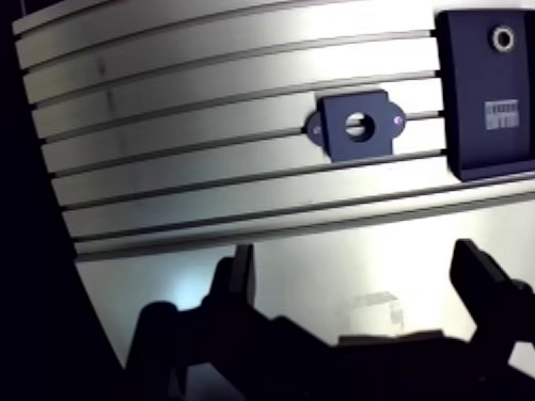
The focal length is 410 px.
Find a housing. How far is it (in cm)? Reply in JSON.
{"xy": [335, 129], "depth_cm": 45.4}
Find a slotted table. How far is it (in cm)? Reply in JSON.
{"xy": [206, 138], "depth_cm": 48.4}
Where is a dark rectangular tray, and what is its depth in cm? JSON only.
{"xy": [489, 149], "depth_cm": 47.8}
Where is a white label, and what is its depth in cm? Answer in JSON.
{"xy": [501, 114], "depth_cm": 46.0}
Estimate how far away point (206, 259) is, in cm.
53.4
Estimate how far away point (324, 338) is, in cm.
58.6
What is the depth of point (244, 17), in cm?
42.9
